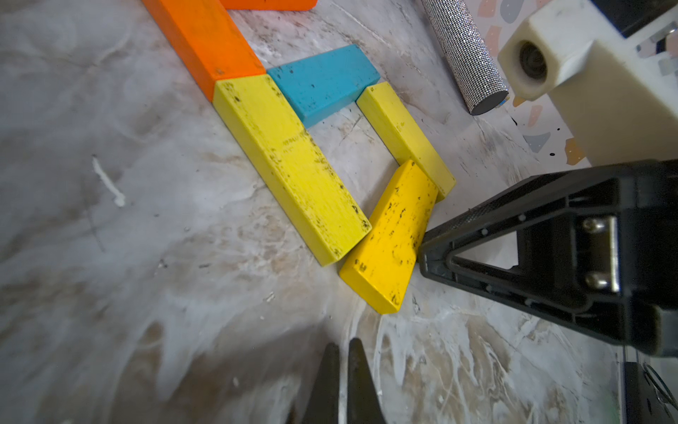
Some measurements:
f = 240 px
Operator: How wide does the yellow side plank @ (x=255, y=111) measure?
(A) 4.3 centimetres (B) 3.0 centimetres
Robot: (B) 3.0 centimetres
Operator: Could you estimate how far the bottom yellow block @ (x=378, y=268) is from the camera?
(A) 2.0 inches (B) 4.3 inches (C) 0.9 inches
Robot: (B) 4.3 inches
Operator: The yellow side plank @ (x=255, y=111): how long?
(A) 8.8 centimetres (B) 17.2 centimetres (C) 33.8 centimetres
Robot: (A) 8.8 centimetres
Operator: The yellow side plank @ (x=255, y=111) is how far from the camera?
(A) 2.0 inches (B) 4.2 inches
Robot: (B) 4.2 inches
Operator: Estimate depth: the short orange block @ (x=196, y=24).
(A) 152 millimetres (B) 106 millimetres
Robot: (B) 106 millimetres
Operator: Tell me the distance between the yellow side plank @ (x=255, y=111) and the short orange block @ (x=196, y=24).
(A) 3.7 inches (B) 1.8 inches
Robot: (B) 1.8 inches
